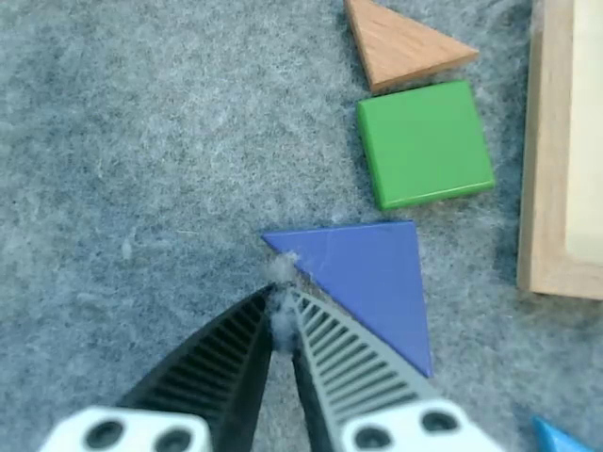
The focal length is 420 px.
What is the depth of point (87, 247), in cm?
14.5
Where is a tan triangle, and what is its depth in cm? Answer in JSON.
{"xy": [400, 49], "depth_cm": 13.4}
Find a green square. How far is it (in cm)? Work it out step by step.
Location: (421, 134)
Edges: (367, 157), (482, 132)
Span in pixels = √((482 − 367)² + (157 − 132)²) = 118 px
Actual span ≈ 3.5 cm
Distance = focal length × actual span / span in pixels = 420 × 3.5 / 118 = 12.5 cm
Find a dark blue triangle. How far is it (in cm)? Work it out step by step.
Location: (365, 264)
Edges: (344, 307), (414, 226)
Span in pixels = √((414 − 344)² + (307 − 226)²) = 107 px
Actual span ≈ 3.2 cm
Distance = focal length × actual span / span in pixels = 420 × 3.2 / 107 = 12.6 cm
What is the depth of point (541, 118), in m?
0.13
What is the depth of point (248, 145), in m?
0.14
